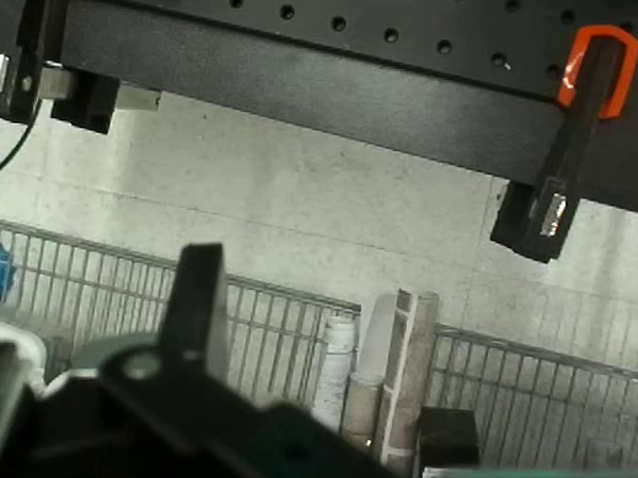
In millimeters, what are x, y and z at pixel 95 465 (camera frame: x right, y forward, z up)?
(-28, 114, -28)

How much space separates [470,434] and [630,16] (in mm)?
663

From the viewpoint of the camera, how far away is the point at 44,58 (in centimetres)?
43.6

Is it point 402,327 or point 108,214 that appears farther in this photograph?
point 108,214

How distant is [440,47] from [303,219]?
2.625ft

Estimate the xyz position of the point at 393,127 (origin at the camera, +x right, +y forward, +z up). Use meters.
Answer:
(0.036, 0.434, 0.054)

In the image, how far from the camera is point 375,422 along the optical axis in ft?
3.441

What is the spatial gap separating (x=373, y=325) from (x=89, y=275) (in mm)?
398

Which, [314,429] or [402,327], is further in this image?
[402,327]

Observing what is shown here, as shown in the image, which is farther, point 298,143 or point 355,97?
point 298,143

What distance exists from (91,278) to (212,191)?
197mm

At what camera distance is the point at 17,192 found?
1262 millimetres

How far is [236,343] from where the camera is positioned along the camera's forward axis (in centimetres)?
116.6

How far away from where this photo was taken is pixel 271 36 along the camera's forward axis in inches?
16.99

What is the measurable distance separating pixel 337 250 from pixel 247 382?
0.209 metres

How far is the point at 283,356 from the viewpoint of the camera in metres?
1.153

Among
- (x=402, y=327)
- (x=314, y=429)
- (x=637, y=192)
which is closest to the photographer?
(x=314, y=429)

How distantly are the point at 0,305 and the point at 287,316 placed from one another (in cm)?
38.9

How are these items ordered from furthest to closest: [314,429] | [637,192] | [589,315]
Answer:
[589,315]
[637,192]
[314,429]

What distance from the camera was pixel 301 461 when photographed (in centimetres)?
9.1

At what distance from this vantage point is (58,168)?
1.250 meters

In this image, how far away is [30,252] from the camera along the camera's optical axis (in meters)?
1.215

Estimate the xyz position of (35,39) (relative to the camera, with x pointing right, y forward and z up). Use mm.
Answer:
(-137, 429, 96)
